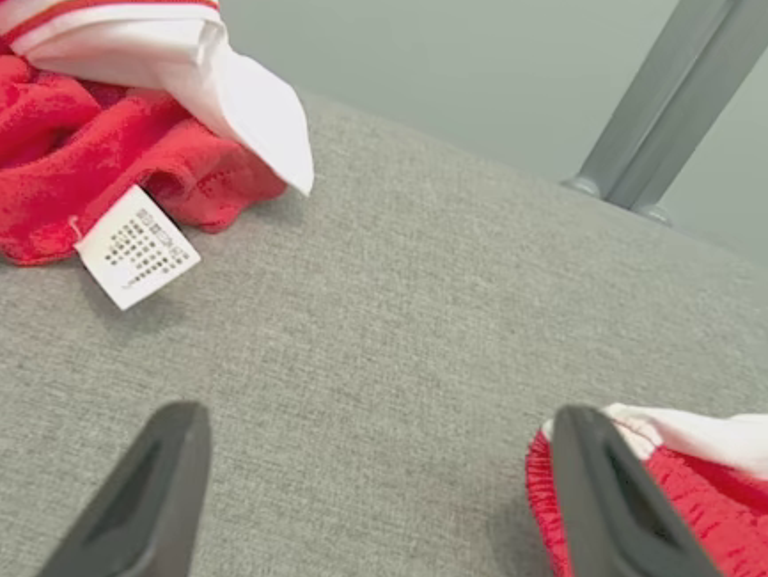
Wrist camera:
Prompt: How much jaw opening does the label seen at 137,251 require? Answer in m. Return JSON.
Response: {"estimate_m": 0.025}

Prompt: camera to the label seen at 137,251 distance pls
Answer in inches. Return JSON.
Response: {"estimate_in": 9.2}

